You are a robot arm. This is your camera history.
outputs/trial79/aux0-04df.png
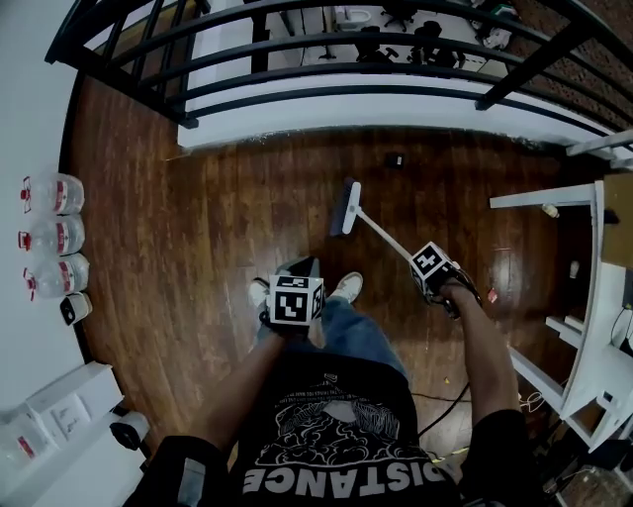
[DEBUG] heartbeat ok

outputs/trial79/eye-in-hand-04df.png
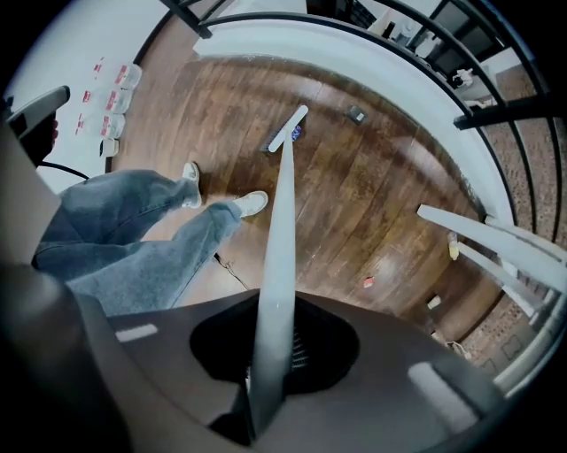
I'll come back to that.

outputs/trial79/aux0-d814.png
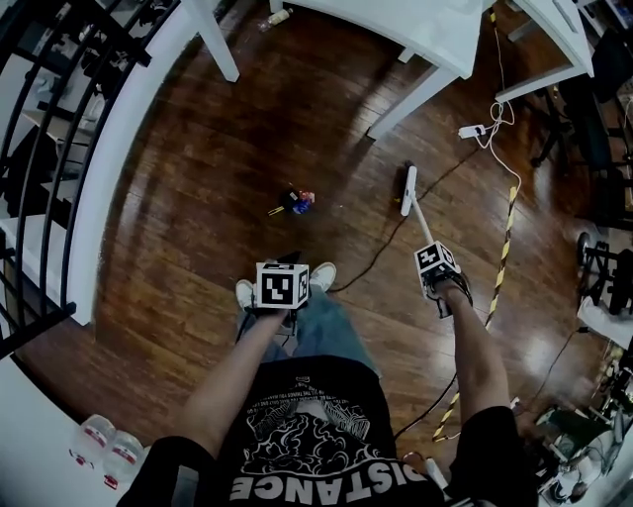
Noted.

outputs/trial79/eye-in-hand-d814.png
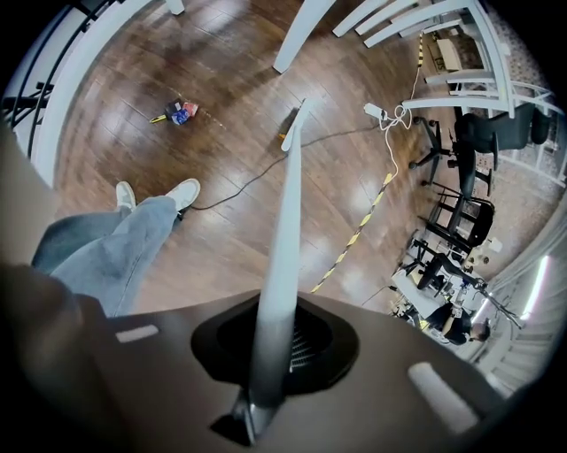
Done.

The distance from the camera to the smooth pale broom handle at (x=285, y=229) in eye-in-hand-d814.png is 110 mm.
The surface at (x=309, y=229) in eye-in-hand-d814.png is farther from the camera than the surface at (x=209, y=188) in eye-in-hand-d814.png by 240 mm.
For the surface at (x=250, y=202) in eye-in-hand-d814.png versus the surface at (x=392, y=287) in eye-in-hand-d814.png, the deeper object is the surface at (x=392, y=287) in eye-in-hand-d814.png.
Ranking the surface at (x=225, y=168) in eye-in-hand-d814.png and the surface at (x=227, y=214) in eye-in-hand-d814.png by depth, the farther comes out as the surface at (x=227, y=214) in eye-in-hand-d814.png.
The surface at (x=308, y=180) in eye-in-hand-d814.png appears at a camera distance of 669 mm.
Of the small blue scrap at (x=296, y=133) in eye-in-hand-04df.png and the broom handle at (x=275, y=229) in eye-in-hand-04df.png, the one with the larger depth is the small blue scrap.
